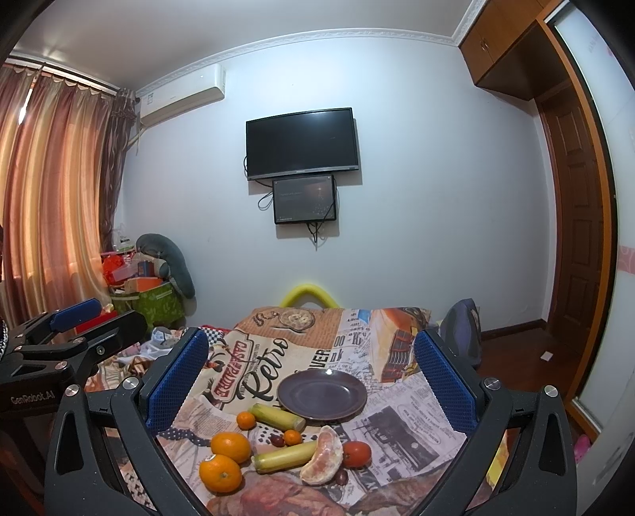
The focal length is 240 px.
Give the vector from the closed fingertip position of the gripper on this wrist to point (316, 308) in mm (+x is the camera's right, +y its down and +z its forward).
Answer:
(43, 271, 1516)

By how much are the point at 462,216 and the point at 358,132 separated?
2.984 ft

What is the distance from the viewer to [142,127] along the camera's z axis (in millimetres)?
1648

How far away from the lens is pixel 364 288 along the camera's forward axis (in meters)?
1.599

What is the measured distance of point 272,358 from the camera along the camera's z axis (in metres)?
0.646

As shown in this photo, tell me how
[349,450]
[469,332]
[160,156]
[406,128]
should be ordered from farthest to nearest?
[160,156], [406,128], [469,332], [349,450]

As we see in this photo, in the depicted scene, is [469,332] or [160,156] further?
[160,156]

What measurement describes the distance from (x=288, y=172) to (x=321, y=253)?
563mm

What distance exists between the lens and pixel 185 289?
166.1 cm

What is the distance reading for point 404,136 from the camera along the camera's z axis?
141.2 centimetres

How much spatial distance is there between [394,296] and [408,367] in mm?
1068

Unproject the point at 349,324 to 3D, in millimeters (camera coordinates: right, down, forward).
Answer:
(134, 211, 816)

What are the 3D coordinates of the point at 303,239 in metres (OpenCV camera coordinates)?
(-0.046, -0.157, 1.608)

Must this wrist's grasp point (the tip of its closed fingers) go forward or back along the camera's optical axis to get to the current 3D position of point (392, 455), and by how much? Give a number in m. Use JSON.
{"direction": "forward", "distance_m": 0.169}

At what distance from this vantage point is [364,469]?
28.1 cm

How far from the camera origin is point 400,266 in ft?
5.068

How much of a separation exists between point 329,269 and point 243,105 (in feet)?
4.494

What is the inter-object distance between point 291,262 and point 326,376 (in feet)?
3.734

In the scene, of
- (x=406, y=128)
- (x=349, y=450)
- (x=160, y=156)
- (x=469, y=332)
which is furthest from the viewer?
(x=160, y=156)

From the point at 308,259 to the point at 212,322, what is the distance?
0.923 meters

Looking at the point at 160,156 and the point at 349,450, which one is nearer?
the point at 349,450

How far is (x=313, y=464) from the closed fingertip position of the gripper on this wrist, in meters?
0.301

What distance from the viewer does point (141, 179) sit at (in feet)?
5.602

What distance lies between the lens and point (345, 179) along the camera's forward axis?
151.2cm

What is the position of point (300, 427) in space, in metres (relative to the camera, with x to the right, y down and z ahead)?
(-0.019, 0.304, 0.381)

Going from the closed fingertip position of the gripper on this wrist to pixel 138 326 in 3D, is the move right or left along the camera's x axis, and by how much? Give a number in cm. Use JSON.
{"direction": "left", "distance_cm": 19.7}
